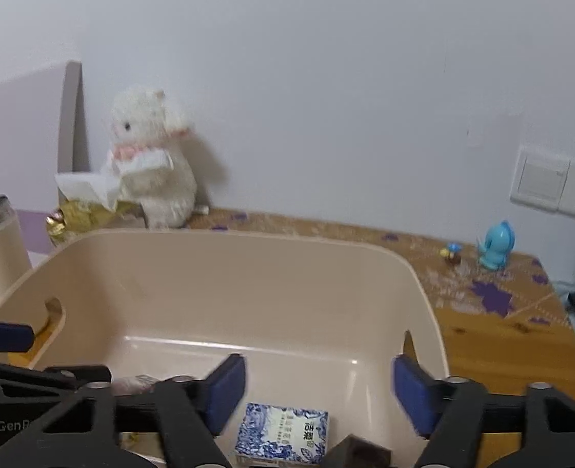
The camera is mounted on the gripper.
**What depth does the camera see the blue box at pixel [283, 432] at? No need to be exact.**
242 millimetres

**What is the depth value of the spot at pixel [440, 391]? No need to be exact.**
93 millimetres

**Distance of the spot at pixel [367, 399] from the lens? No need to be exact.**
292 millimetres

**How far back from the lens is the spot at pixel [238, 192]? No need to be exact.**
647 millimetres

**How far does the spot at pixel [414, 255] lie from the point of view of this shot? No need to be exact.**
524 millimetres

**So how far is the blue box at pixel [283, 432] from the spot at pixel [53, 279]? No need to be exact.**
225 millimetres

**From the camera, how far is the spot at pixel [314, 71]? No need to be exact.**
529 millimetres

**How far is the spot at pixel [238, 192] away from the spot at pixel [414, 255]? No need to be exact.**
307 millimetres

